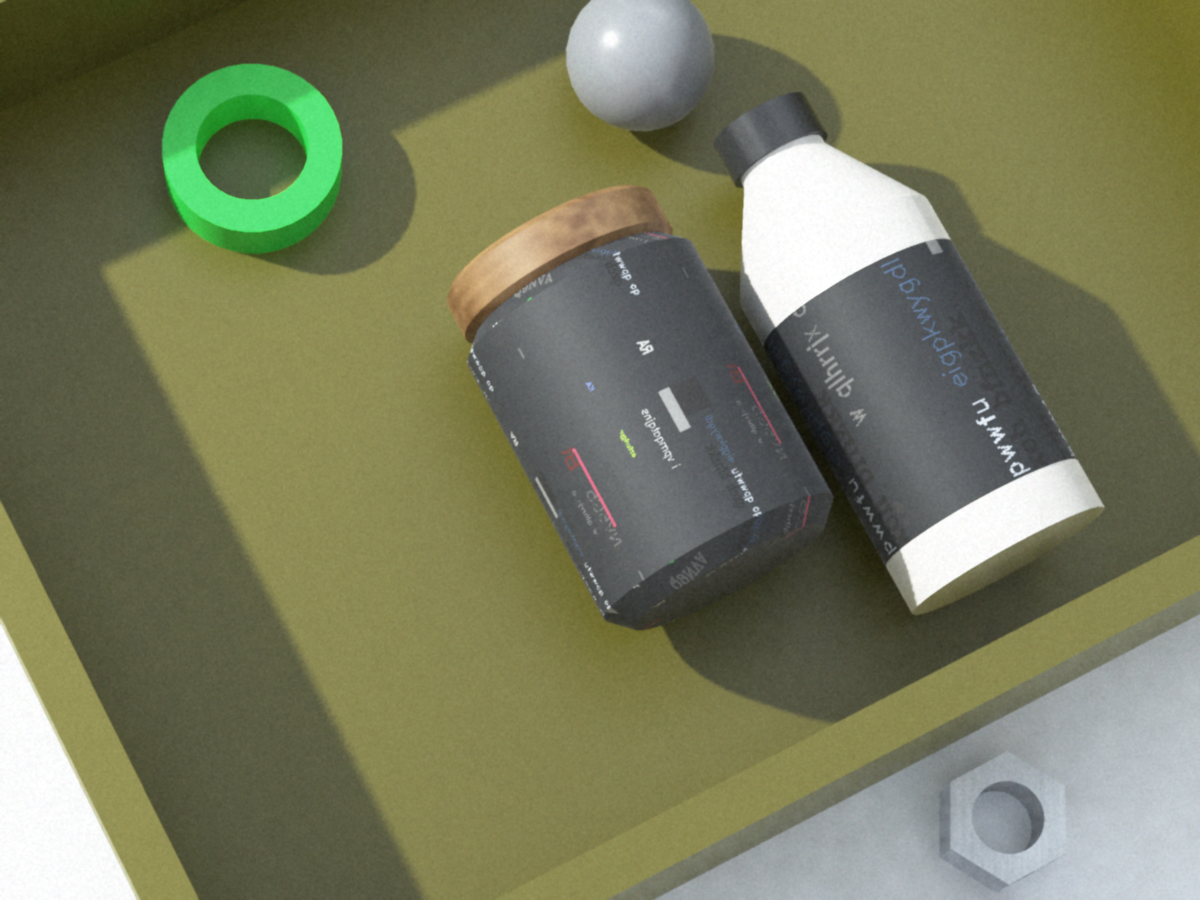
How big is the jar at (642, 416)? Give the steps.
True span: about 11.8 cm
Edges: (535, 217), (736, 590)
Apparent span = sqrt((736 - 535)^2 + (590 - 217)^2) = 424 px
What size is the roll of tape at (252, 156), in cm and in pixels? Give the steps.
True span: about 5.4 cm
Edges: (252, 64), (252, 252)
Apparent span = 252 - 64 = 188 px
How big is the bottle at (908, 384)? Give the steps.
True span: about 14.8 cm
Edges: (752, 110), (1014, 570)
Apparent span = sqrt((1014 - 752)^2 + (570 - 110)^2) = 529 px
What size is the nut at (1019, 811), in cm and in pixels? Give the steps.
True span: about 3.9 cm
Edges: (940, 855), (1064, 787)
Apparent span = sqrt((1064 - 940)^2 + (855 - 787)^2) = 141 px
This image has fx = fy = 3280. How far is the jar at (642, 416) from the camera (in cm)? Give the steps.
Distance = focal length * true span / apparent span = 3280 * 11.8 / 424 = 91.3 cm
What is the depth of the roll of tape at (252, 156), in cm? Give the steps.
Distance = focal length * true span / apparent span = 3280 * 5.4 / 188 = 94.2 cm
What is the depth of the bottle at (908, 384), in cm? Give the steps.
Distance = focal length * true span / apparent span = 3280 * 14.8 / 529 = 91.8 cm
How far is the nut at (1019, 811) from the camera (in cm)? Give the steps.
Distance = focal length * true span / apparent span = 3280 * 3.9 / 141 = 90.7 cm
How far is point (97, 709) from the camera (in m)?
0.830
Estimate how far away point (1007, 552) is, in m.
0.885
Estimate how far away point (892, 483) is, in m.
0.887
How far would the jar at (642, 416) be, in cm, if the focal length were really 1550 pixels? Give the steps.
Distance = focal length * true span / apparent span = 1550 * 11.8 / 424 = 43.1 cm
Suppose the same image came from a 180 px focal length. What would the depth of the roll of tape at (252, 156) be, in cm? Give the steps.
Distance = focal length * true span / apparent span = 180 * 5.4 / 188 = 5.2 cm
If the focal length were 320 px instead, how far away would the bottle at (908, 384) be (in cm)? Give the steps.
Distance = focal length * true span / apparent span = 320 * 14.8 / 529 = 9.0 cm
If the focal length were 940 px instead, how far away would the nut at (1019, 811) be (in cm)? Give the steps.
Distance = focal length * true span / apparent span = 940 * 3.9 / 141 = 26.0 cm
